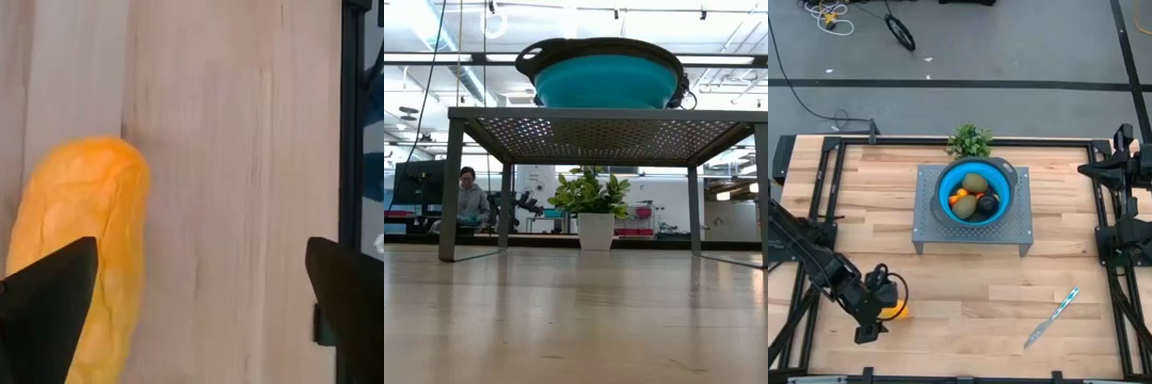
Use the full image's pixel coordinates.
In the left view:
* **d(the spot at pixel (x=332, y=269), the larger yellow-orange oblong fruit at (x=77, y=200)) (centimeters):** 8.9
* **farthest of the spot at pixel (x=16, y=92) and the larger yellow-orange oblong fruit at (x=77, y=200):** spot at pixel (x=16, y=92)
* **the spot at pixel (x=65, y=78) vs the spot at pixel (x=200, y=177) closest:** spot at pixel (x=65, y=78)
* **camera-to-spot at pixel (x=208, y=148) distance (centimeters):** 20.5
* **deeper object, the spot at pixel (x=255, y=167) vs the spot at pixel (x=332, y=269):** spot at pixel (x=255, y=167)
* **the spot at pixel (x=323, y=337) distance from lens (centimeters):** 23.6
